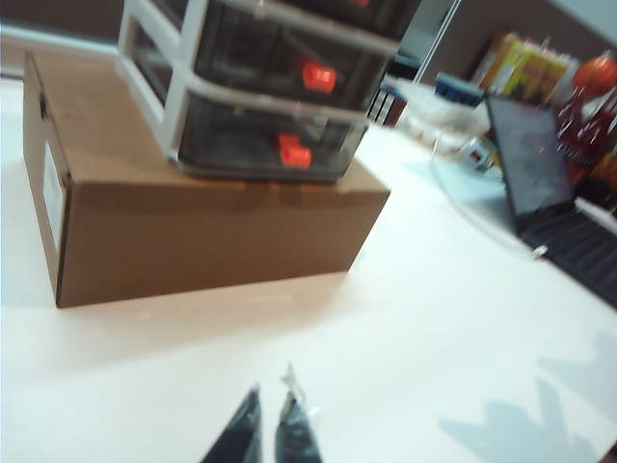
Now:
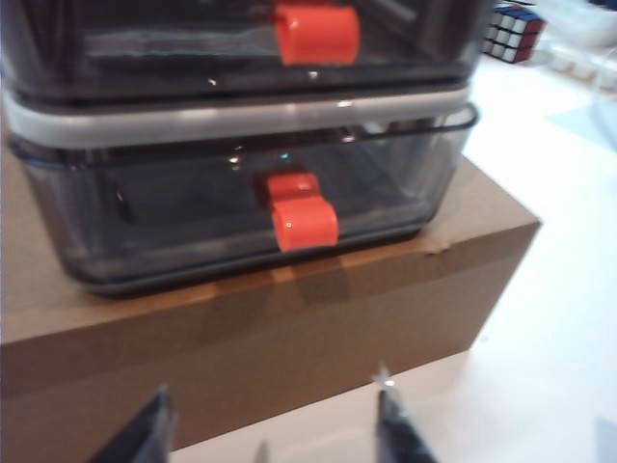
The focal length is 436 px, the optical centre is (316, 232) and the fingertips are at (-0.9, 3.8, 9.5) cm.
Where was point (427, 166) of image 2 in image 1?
[343, 148]
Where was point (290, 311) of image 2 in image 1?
[274, 206]
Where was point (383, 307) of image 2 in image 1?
[313, 221]
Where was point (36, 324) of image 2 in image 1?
[165, 179]
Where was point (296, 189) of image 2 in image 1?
[291, 141]
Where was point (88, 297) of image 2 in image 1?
[184, 174]
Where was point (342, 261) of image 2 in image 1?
[301, 186]
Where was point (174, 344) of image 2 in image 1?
[220, 209]
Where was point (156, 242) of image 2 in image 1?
[223, 154]
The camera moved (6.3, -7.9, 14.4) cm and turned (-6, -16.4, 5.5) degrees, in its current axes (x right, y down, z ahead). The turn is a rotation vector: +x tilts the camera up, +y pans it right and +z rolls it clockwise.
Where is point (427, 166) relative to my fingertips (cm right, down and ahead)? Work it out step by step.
Same point in image 1: (343, 148)
Lens distortion: small
Corrected for the turn = (343, 148) rotated by (6, 16.4, -5.5) degrees = (465, 84)
Shift in y = 84 - 166 = -82 px
Pixels from centre = 84 - 232 = -148 px
Depth = (focal length · move down - pixels from centre · move ahead) / shift = (436 · (-7.9) - (-148) · 14.4) / (-82) = (-3444.4 - (-2131.2)) / (-82) = -1313.2 / (-82) = 16.0 cm
Right of the camera = (x - centre x) · depth / focal length = (427 - 316) · 16.0 / 436 = 4.1 cm
Down from the camera = (y - centre y) · depth / focal length = (166 - 232) · 16.0 / 436 = -2.4 cm
From the fingertips = (right, down, depth) - fingertips = (4.1, -2.4, 16.0) - (-0.9, 3.8, 9.5) = (5.0, -6.2, 6.5) cm
If I closed now, would that point be between the fingertips? no
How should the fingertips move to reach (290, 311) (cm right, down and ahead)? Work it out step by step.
Same point in image 1: (274, 206)
Lens distortion: small
Corrected for the turn = (274, 206) rotated by (6, 16.4, -5.5) degrees = (395, 157)
Shift in y = 157 - 311 = -154 px
Pixels from centre = 157 - 232 = -75 px
Depth = (focal length · move down - pixels from centre · move ahead) / shift = (436 · (-7.9) - (-75) · 14.4) / (-154) = (-3444.4 - (-1080)) / (-154) = -2364.4 / (-154) = 15.4 cm
Right of the camera = (x - centre x) · depth / focal length = (290 - 316) · 15.4 / 436 = -0.9 cm
Down from the camera = (y - centre y) · depth / focal length = (311 - 232) · 15.4 / 436 = 2.8 cm
From the fingertips = (right, down, depth) - fingertips = (-0.9, 2.8, 15.4) - (-0.9, 3.8, 9.5) = (0.0, -1.0, 5.9) cm
If I closed now, would that point be between the fingertips? no
